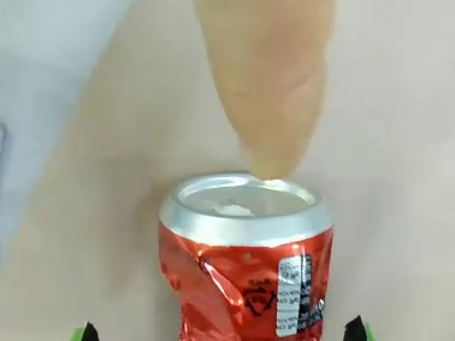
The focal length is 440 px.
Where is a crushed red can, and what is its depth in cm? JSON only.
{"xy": [247, 324], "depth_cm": 11.6}
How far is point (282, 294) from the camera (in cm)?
11.3
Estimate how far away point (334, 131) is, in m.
0.149
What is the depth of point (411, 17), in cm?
13.4
